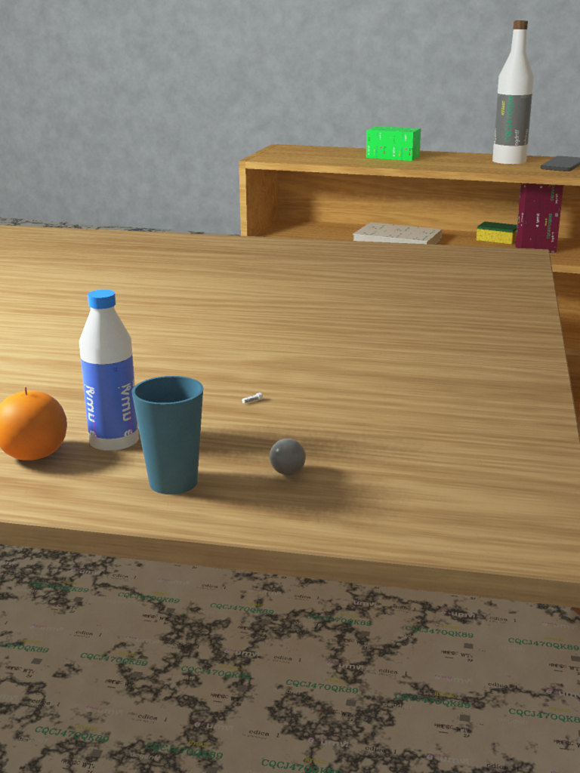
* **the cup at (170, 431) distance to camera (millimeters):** 987
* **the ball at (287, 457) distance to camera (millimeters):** 1039
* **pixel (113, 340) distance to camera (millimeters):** 1074
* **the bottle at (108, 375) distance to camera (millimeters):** 1083
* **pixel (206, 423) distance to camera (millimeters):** 1184
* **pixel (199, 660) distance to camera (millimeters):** 1806
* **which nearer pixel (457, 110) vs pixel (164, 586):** pixel (164, 586)
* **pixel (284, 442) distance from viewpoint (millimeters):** 1047
